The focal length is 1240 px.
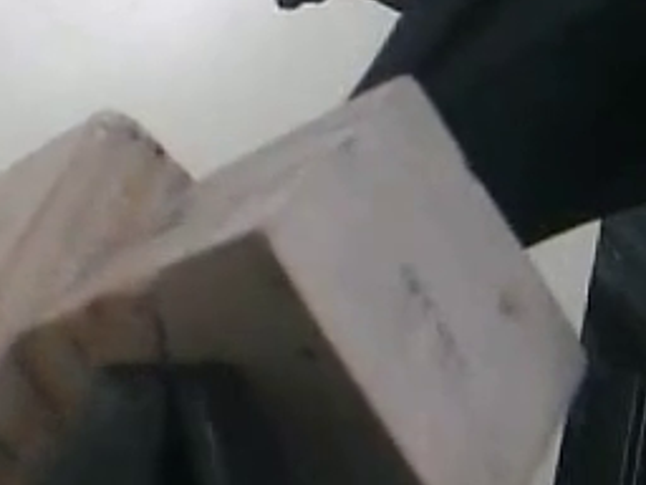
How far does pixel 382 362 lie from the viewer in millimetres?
115

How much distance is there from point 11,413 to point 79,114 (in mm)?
293

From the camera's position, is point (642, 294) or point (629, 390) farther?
point (642, 294)

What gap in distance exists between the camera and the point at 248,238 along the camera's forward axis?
107mm

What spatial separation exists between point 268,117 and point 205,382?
0.380 meters

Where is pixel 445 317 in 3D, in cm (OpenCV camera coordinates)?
(1.2, 0.7, 12.6)

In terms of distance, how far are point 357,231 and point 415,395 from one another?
0.052ft

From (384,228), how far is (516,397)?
0.075ft

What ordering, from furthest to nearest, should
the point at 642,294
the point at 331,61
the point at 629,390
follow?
the point at 642,294 > the point at 629,390 > the point at 331,61

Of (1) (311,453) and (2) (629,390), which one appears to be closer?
(1) (311,453)

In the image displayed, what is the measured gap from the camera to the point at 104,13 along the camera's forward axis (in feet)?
1.423

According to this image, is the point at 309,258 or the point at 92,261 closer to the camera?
the point at 309,258

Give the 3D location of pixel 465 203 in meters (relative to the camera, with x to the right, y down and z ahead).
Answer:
(0.015, -0.004, 0.137)

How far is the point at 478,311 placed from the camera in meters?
0.132

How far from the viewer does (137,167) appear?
15.4cm

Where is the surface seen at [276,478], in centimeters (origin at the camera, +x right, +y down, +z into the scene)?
(-0.4, 1.8, 9.5)

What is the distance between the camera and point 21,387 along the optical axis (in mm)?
128

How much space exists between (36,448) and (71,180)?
0.034m

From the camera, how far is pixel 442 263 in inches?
5.10

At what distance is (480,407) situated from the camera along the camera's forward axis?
0.126 metres

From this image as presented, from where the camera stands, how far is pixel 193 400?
4.21 inches

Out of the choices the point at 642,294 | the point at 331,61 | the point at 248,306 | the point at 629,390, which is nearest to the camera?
the point at 248,306
